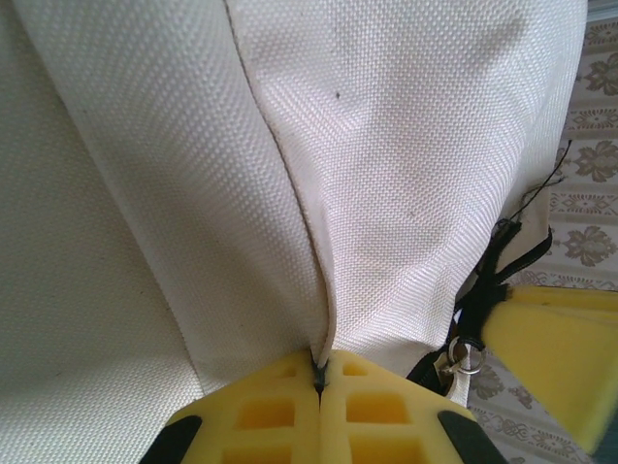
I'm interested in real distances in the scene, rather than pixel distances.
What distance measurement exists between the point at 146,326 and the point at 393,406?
0.063 m

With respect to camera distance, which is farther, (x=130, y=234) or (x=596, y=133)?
(x=596, y=133)

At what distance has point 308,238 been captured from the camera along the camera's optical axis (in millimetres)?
80

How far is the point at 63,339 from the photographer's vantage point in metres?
0.091

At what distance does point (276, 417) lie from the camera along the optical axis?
7.1cm

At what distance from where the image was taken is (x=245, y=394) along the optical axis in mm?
71

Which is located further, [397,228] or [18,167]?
[397,228]

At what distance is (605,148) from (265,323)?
2.419 feet

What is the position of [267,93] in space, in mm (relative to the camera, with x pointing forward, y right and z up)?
(75, -8, 27)

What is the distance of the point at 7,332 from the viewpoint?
8.5cm

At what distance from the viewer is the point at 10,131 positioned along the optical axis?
0.071 meters

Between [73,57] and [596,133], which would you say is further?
[596,133]

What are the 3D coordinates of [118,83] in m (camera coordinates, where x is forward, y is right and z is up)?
(0.064, -0.032, 0.025)

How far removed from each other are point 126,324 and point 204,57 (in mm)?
67

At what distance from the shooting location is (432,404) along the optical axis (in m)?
0.066

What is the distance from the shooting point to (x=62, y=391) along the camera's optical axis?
9.3cm

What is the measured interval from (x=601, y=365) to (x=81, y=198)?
0.428ft

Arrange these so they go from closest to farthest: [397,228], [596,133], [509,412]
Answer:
[397,228] → [596,133] → [509,412]

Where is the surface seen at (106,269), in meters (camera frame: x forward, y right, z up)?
(0.088, -0.047, -0.009)

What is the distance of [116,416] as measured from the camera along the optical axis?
99 millimetres

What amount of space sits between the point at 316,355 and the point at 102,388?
5.7cm

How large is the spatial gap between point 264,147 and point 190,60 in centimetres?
1.9

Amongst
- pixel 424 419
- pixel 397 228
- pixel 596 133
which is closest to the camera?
pixel 424 419
